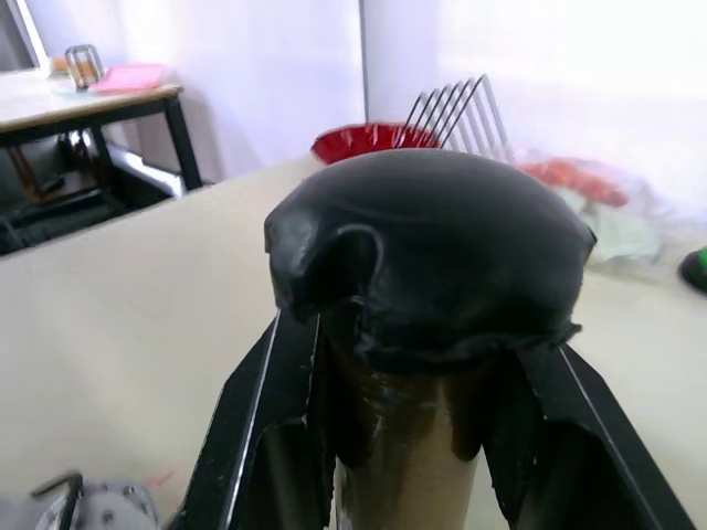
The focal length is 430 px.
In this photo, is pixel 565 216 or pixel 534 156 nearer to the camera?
pixel 565 216

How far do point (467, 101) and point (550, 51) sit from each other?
15.3 centimetres

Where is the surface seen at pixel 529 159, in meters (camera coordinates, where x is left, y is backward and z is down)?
(-0.297, -0.729, -0.173)

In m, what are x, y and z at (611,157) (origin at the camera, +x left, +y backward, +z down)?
(-0.385, -0.642, -0.157)

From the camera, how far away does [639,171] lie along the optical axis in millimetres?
624

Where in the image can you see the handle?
(425,244)

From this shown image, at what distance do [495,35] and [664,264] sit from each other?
44.2cm

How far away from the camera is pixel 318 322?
0.073 m

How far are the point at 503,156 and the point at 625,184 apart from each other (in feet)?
0.632

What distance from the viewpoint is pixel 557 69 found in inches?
25.82

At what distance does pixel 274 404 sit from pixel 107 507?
217 millimetres

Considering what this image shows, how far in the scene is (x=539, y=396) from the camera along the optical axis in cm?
6.3

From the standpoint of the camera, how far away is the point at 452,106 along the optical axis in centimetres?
81.0

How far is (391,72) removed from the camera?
0.889m

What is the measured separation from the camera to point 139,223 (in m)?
0.696

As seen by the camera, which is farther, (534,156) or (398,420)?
(534,156)

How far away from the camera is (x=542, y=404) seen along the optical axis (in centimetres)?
6.2
